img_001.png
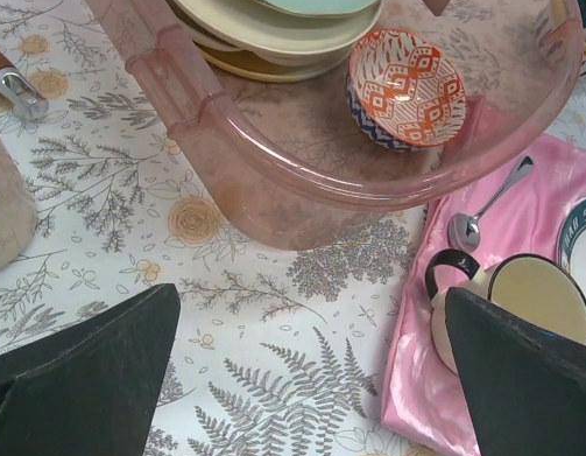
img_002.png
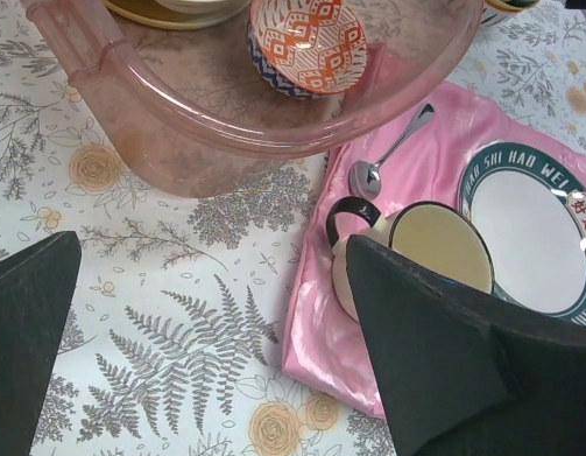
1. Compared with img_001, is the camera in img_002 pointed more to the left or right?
right
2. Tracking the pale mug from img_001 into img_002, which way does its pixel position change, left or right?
left
